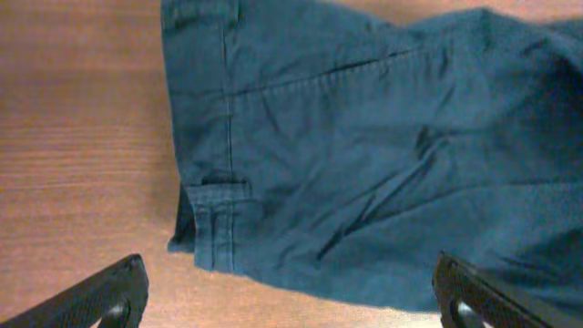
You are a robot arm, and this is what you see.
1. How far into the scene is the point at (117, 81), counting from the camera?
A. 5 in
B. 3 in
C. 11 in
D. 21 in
C
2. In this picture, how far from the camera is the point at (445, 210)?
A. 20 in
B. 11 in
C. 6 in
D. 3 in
B
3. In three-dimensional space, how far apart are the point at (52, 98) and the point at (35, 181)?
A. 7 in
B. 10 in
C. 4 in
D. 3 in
D
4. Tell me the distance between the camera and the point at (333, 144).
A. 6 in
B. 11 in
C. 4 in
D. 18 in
B
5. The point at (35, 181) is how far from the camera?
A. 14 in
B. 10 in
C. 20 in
B
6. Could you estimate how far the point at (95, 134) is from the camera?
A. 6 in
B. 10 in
B
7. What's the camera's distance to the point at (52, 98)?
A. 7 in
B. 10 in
B
